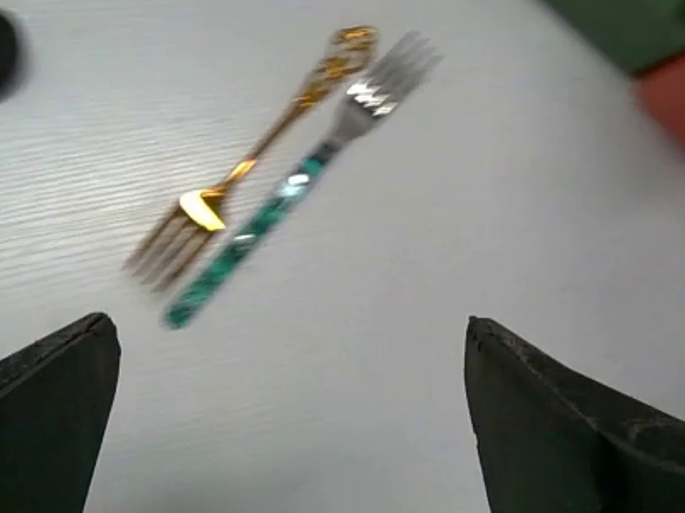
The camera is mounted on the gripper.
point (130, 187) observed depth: 33.9 cm
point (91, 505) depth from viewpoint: 31.6 cm
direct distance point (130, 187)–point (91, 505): 16.0 cm
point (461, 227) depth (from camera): 40.0 cm
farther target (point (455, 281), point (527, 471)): point (455, 281)
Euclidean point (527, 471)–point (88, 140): 29.5 cm
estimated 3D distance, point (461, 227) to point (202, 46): 18.2 cm
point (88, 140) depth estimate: 33.5 cm
